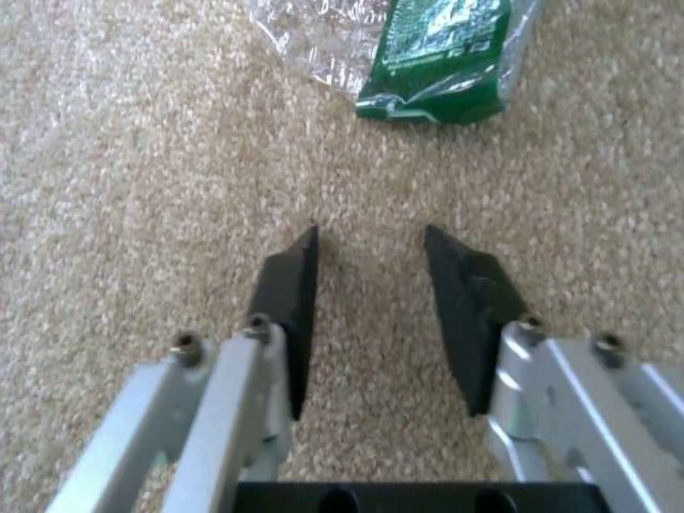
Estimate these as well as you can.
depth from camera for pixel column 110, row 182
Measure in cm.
roughly 16.6 cm
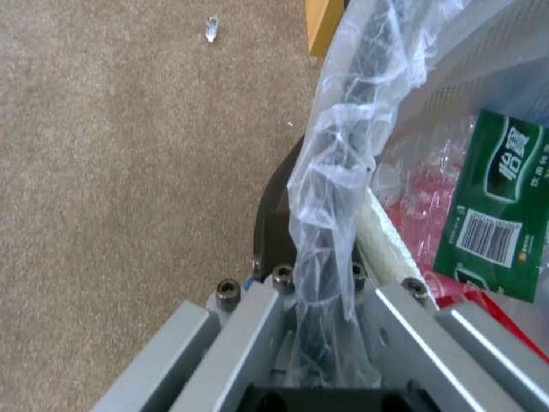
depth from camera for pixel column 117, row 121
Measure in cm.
roughly 38.1 cm
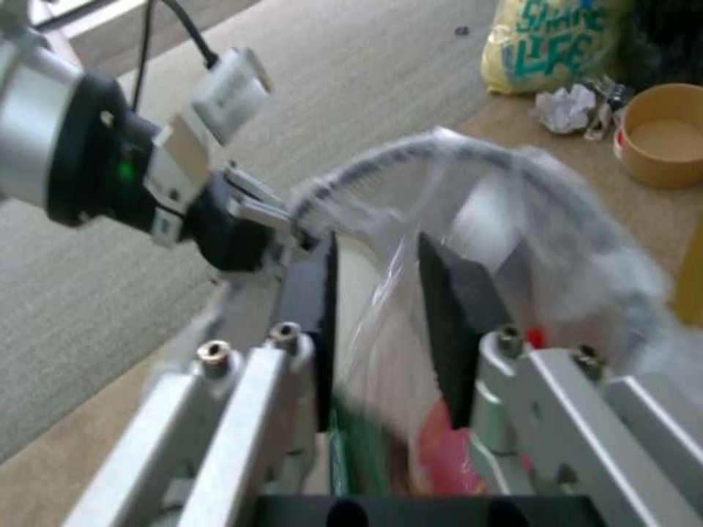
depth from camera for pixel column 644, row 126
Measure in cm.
roughly 65.2 cm
